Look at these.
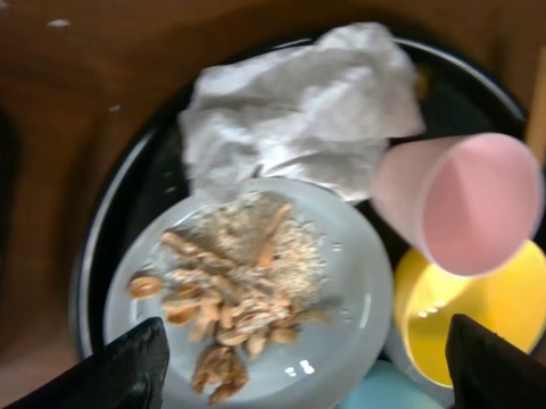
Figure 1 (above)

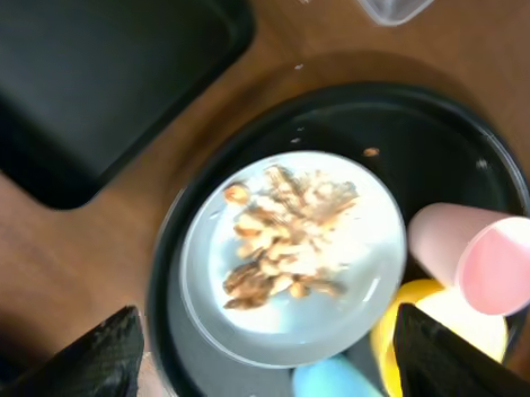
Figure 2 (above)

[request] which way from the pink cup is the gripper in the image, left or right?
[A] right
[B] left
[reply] [B] left
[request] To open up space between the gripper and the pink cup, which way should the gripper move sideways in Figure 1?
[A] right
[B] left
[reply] [B] left
